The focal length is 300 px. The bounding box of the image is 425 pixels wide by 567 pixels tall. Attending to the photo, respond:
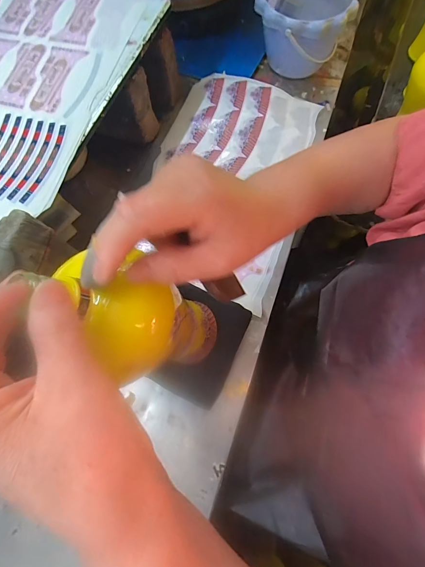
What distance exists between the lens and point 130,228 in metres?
0.153

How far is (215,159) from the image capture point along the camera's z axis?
1.647ft

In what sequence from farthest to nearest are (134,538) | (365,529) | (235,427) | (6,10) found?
(6,10), (235,427), (365,529), (134,538)

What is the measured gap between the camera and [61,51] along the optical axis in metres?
0.399

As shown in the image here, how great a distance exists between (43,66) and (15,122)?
93 mm

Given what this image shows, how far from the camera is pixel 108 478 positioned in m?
0.145

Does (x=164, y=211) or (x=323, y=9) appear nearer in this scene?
(x=164, y=211)

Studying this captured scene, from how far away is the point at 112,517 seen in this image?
146 mm

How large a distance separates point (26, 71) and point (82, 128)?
133mm

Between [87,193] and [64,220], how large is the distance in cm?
5.7

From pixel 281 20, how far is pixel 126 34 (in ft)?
0.758

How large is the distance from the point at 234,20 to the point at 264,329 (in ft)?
2.052

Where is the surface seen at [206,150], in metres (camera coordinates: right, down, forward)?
(-0.008, -0.226, 0.495)

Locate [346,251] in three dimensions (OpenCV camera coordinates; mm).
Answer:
(238, -60, 522)

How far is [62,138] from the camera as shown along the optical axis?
0.365m

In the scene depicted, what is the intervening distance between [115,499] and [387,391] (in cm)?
17.8

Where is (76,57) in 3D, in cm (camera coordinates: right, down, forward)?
(-17.9, -30.4, 39.3)

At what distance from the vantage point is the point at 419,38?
1.866 feet

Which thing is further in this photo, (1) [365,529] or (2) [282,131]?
(2) [282,131]

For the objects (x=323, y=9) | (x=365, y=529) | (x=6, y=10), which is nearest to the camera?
(x=365, y=529)

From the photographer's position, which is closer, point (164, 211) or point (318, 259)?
point (164, 211)

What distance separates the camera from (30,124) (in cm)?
37.2

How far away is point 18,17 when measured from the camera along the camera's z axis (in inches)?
16.95
